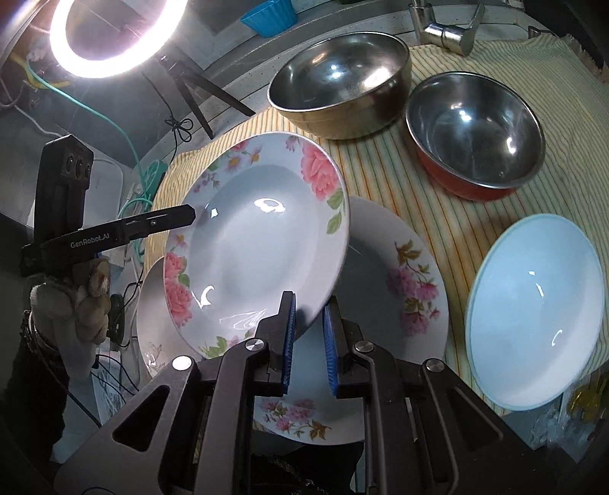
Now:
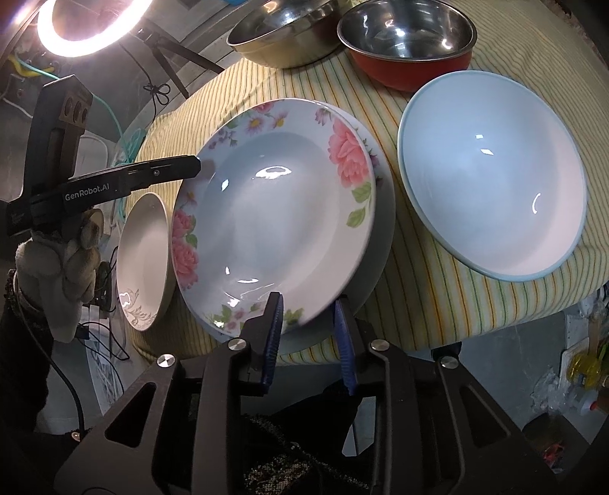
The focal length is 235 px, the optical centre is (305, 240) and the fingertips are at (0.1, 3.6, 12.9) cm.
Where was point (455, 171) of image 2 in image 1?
[500, 293]
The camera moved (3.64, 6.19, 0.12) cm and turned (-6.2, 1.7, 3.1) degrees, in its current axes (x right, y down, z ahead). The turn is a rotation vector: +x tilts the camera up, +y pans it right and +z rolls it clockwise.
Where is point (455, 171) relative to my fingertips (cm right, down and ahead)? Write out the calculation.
In image 1: (500, 293)
Lens distortion: too large to triangulate
Estimated depth ≈ 12.0 cm
Right of the camera ≈ 9.4 cm
Down from the camera ≈ -4.3 cm
Offset = (right, down, depth) - fingertips = (9.4, -4.3, 12.0) - (0.1, 3.6, 12.9) = (9.3, -7.9, -0.9) cm
Is that point where the fingertips would close? no
